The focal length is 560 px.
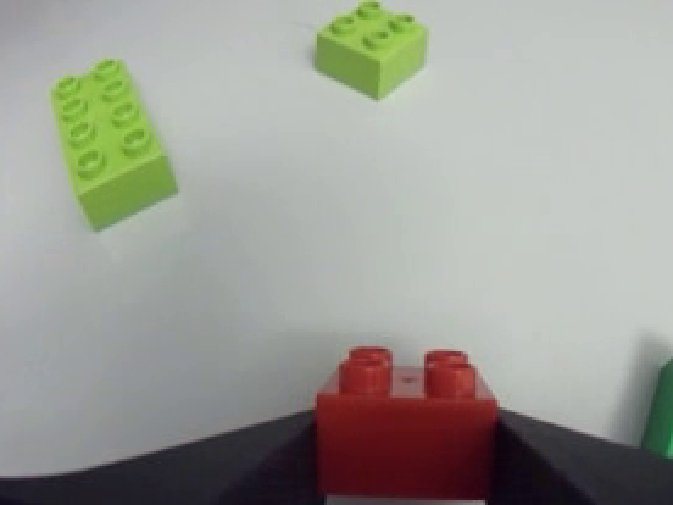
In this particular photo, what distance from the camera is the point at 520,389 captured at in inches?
5.41

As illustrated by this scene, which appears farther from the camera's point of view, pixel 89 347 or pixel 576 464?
pixel 89 347

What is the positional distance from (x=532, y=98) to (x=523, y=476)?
170mm

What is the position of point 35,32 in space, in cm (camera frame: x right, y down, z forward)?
(-16.4, -11.6, 24.9)

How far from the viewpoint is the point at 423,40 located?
0.660 feet

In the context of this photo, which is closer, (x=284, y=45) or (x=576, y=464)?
(x=576, y=464)

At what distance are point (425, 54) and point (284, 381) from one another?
14.1 centimetres

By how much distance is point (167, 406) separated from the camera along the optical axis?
137 mm

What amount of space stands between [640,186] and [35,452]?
214 millimetres

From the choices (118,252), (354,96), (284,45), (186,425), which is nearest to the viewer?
(186,425)

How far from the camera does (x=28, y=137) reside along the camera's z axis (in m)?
0.20

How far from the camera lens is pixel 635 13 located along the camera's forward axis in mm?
257

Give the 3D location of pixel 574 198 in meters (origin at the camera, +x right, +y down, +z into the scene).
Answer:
(0.080, -0.019, 0.175)

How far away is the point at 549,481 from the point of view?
0.06 meters

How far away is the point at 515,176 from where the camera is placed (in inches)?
7.10

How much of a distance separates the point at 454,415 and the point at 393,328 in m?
0.05

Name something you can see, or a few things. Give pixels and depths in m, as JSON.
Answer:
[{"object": "red square plastic brick", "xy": [408, 423], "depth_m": 0.097}]

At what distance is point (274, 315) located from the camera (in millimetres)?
152
